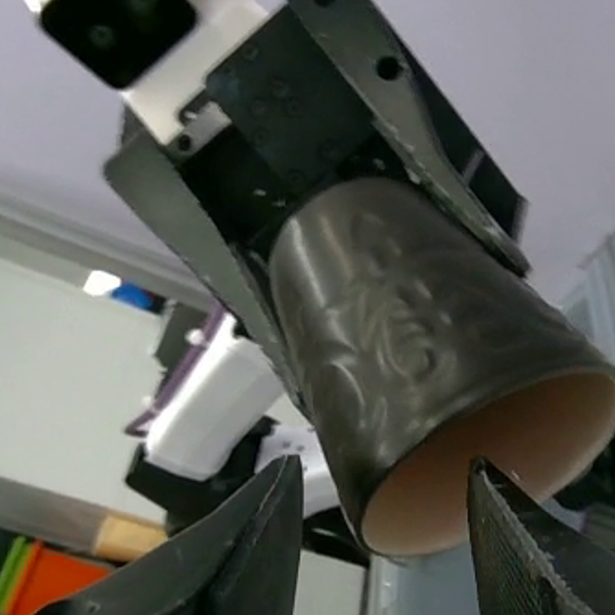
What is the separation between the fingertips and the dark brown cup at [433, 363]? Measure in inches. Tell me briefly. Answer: Right now, the dark brown cup at [433, 363] is 1 in from the gripper tips.
